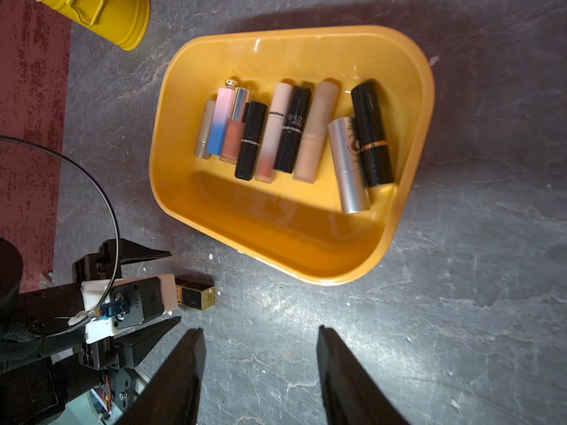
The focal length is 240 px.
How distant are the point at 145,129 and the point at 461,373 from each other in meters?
0.451

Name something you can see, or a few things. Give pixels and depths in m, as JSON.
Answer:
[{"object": "orange storage box", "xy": [290, 235], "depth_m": 0.247}]

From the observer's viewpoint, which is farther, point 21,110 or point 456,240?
point 21,110

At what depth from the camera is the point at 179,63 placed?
23.3 cm

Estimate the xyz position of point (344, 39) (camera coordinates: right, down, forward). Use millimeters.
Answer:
(40, -109, 164)

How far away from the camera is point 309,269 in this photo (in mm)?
188

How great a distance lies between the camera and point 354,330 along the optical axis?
23.1 cm

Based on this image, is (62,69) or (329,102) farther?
(62,69)

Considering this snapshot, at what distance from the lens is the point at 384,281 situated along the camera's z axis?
220mm

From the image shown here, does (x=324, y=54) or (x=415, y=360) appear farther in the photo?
(x=415, y=360)

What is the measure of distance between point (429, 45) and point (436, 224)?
0.434 ft

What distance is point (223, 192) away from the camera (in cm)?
28.5

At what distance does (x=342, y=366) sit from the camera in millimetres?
78

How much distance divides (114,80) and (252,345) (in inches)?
18.02

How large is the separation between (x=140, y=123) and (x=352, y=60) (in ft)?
1.089

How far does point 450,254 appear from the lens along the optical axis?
200mm

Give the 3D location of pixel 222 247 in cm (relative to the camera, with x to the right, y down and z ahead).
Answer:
(-7.8, 4.0, 29.4)

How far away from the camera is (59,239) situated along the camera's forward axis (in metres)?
0.491
